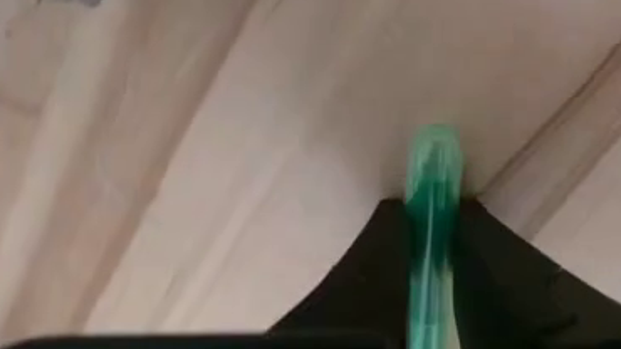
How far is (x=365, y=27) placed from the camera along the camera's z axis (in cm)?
9.2

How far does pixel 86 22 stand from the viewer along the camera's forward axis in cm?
9.8

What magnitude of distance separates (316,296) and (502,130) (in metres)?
0.052

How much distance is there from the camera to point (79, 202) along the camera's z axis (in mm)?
119

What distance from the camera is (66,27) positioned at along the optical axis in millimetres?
98

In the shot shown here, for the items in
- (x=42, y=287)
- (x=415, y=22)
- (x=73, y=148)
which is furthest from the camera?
(x=42, y=287)

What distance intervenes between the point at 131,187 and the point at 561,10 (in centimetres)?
8.8

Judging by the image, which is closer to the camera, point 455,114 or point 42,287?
point 455,114

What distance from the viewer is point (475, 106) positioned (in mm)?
97

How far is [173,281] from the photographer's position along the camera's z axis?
0.127 metres

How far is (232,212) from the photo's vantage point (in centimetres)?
11.6

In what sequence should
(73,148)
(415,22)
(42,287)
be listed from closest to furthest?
1. (415,22)
2. (73,148)
3. (42,287)

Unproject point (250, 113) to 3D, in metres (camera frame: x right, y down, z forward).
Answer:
(-0.011, -0.012, 0.103)

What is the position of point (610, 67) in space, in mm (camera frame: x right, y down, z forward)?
(53, -19, 90)

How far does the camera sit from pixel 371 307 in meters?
0.065

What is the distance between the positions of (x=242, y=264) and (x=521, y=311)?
0.072 metres

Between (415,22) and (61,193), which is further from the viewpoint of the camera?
(61,193)

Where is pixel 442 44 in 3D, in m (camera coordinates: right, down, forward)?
(0.023, -0.023, 0.092)

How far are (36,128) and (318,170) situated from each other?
5.4 cm

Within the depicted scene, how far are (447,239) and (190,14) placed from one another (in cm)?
6.4

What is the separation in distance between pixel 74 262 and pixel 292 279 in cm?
4.8

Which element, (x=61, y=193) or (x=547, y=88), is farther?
(x=61, y=193)

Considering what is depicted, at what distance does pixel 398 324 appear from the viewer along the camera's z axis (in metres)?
0.063
